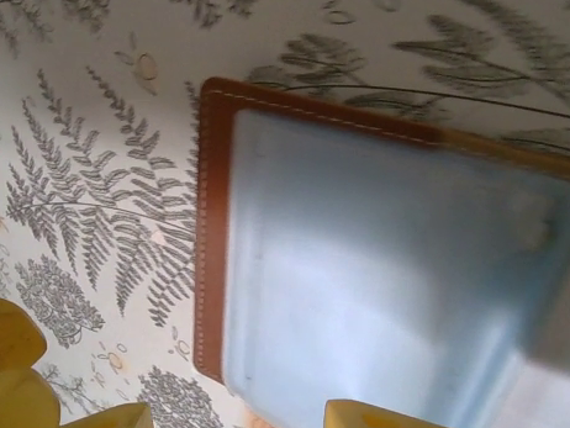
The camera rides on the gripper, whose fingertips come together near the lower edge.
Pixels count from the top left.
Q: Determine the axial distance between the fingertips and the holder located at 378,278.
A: Around 2.7 cm to go.
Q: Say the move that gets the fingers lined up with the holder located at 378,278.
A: 3.2 cm to the right and 1.7 cm up should do it.
